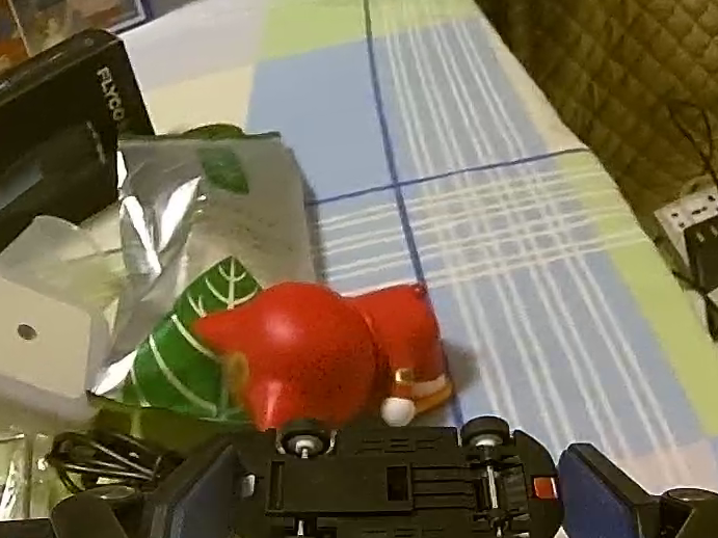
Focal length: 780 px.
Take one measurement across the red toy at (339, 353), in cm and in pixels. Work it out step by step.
Physical size ≈ 6.7 cm
Endpoints: (223, 358), (442, 349)
Size in the image = √((442 − 223)² + (358 − 349)²) = 219 px
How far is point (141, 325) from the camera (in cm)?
25.2
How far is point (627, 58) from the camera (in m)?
0.748
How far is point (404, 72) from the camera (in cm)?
44.9
